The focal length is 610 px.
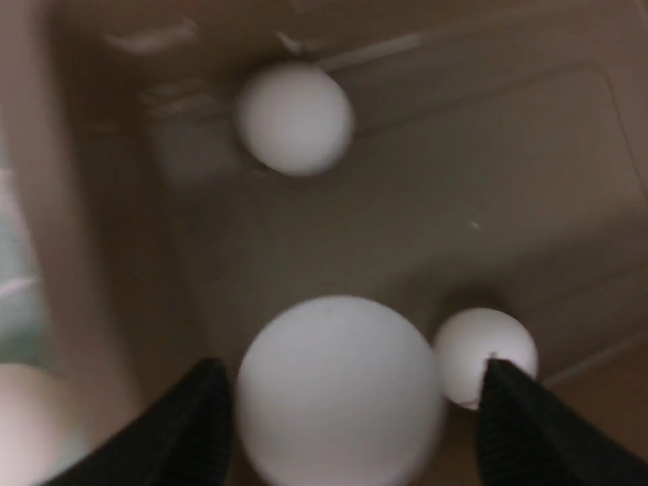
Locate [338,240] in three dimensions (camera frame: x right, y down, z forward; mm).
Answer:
(6, -1, 240)

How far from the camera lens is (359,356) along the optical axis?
0.334ft

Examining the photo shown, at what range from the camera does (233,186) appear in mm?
231

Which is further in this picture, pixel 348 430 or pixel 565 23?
pixel 565 23

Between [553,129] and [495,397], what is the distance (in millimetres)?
197

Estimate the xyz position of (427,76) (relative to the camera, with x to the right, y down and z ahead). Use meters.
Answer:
(0.044, -0.070, 0.257)

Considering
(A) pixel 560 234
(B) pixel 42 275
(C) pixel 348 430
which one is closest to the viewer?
(C) pixel 348 430

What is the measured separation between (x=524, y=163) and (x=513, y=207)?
21 mm

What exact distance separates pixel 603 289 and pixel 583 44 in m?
0.113

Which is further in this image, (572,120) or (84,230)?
(572,120)

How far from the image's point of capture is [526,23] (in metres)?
0.272

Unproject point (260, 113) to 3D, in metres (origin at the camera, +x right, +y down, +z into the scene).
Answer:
(-0.023, -0.047, 0.221)

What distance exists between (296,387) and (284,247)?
0.448ft

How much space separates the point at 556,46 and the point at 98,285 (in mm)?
230

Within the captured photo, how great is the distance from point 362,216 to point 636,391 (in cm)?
13.1

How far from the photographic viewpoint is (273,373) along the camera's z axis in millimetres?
101

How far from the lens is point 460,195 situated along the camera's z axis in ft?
0.838

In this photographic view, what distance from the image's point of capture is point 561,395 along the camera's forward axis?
252 mm

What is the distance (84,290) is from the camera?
136mm

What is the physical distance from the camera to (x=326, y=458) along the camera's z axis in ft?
0.320

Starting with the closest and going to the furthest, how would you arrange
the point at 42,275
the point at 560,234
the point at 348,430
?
the point at 348,430, the point at 42,275, the point at 560,234

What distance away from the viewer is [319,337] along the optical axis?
103mm

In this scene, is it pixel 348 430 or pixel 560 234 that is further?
pixel 560 234
